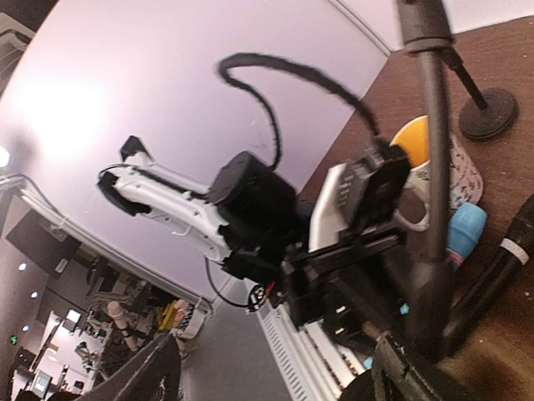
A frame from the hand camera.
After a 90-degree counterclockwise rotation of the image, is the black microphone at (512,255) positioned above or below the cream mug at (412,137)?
above
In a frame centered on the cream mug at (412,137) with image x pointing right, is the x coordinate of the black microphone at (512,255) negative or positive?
positive
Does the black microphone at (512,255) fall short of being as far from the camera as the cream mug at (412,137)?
yes
